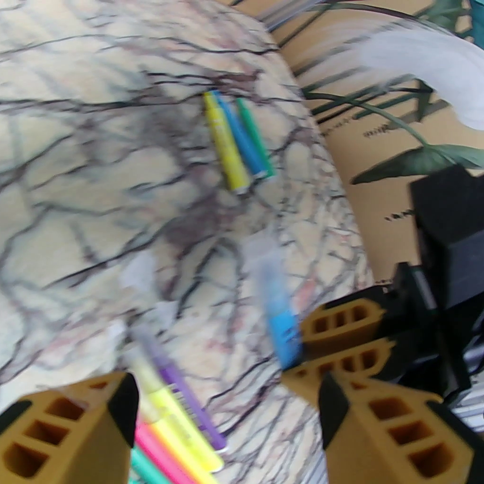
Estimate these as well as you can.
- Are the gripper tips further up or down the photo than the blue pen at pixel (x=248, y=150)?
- down
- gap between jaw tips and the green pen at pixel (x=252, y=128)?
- 333 millimeters
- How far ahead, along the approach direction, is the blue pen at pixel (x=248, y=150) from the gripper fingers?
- 291 millimeters
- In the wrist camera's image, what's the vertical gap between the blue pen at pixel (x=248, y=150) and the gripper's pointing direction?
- 5 millimeters up
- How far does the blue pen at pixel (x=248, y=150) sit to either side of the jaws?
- 39 millimeters to the right
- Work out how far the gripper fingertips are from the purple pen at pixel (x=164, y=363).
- 123 millimeters
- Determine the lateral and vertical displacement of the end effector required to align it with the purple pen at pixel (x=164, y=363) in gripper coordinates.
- 36 millimeters to the left, 88 millimeters down
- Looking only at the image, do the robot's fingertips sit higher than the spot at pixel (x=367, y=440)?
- yes
